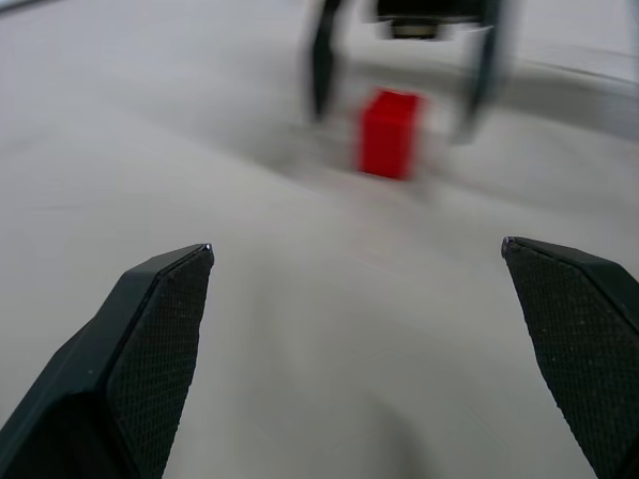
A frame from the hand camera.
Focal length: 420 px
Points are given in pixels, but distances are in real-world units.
(1) Checking: how far is point (x=152, y=318) from point (x=589, y=334)? Round it.
Solution: Around 3 inches.
(2) What's the straight distance from point (x=560, y=324) over to point (x=109, y=300)? Round it.
Solution: That's roughly 3 inches.
(3) Based on this photo, what's the distance between point (x=133, y=340) and point (x=579, y=262)? Round it.
Solution: About 3 inches, straight-line.
(4) Is it the case that point (x=411, y=153) is closer to the camera than point (x=579, y=262)? Answer yes or no.
Solution: No
(5) What's the distance to point (x=560, y=324) from the camera position? Round it.
Solution: 3 inches from the camera.
(6) What's the camera depth reading for point (x=109, y=300)? Round it.
Solution: It's roughly 3 inches from the lens.
(7) Looking at this photo, what's the depth of point (x=152, y=318)? Round it.
Solution: I'd estimate 3 inches.
